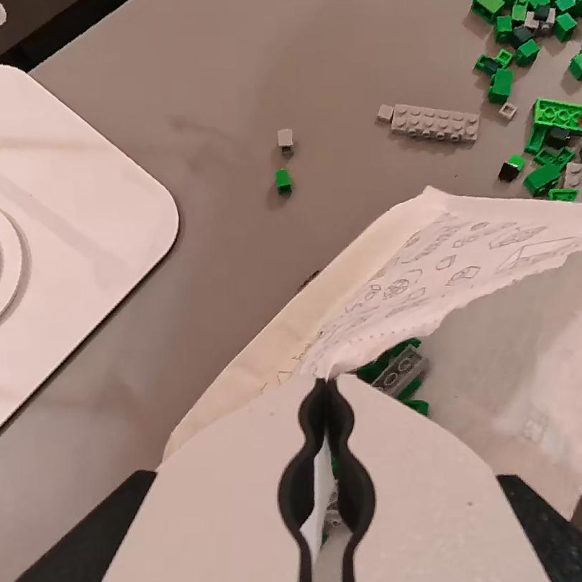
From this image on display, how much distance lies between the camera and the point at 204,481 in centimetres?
8.9

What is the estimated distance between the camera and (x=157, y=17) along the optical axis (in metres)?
0.401

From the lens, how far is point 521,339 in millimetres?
157

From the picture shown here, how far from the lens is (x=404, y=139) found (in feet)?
1.171

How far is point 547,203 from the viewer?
0.174 metres

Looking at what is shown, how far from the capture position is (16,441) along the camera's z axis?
0.998 ft
